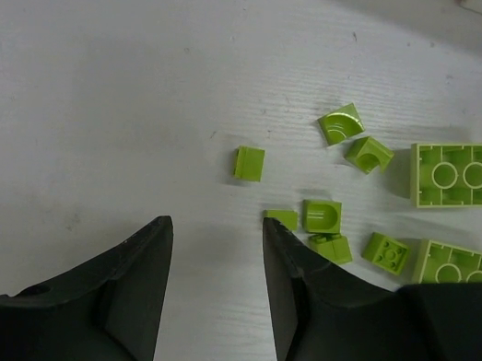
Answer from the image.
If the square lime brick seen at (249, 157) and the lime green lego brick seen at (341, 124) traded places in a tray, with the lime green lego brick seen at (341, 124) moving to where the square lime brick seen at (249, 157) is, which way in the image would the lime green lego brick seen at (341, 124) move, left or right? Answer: left
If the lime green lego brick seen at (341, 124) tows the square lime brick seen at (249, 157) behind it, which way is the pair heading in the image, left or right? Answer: right
